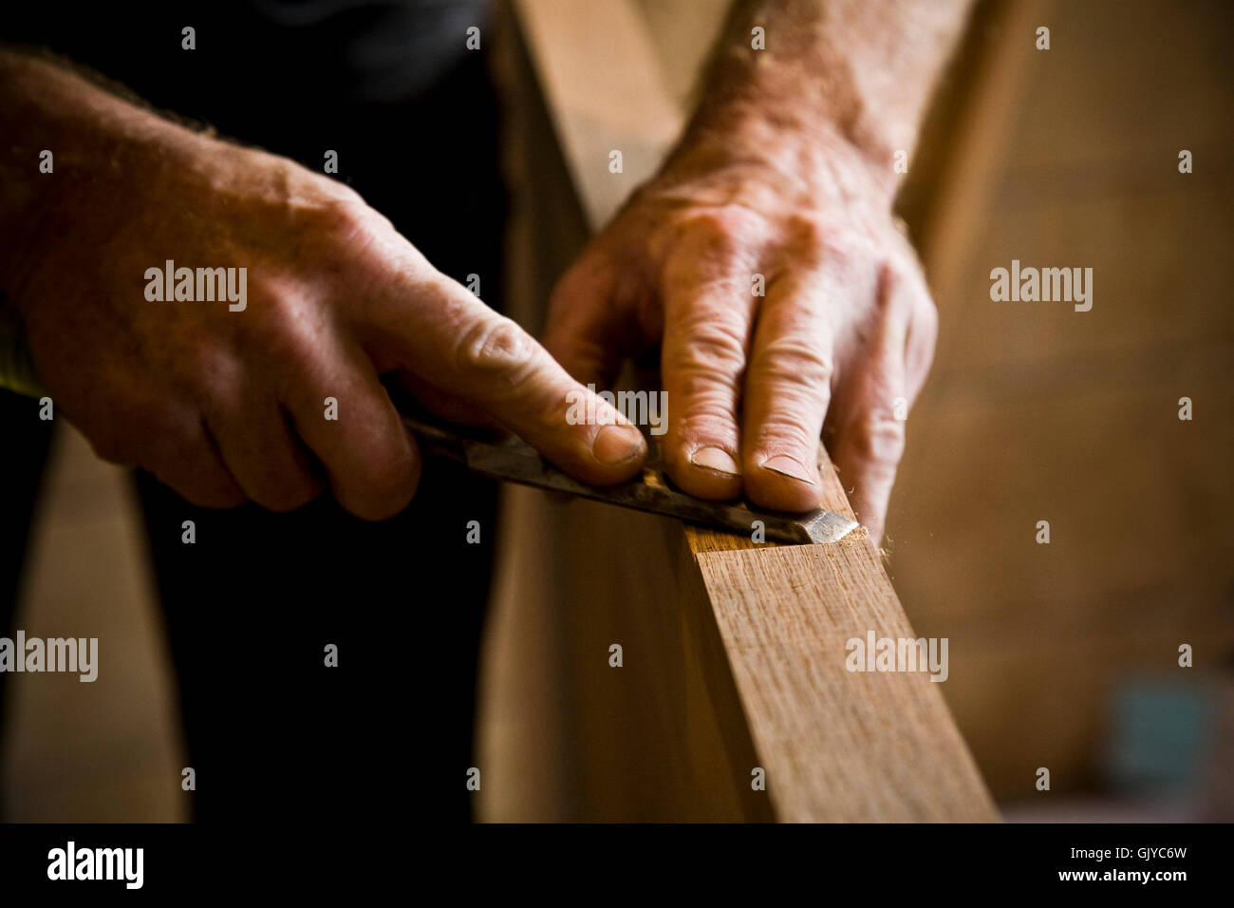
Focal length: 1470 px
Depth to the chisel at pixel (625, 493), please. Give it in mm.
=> 386 mm, roughly.
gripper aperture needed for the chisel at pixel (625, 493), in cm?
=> 1.8 cm or so.
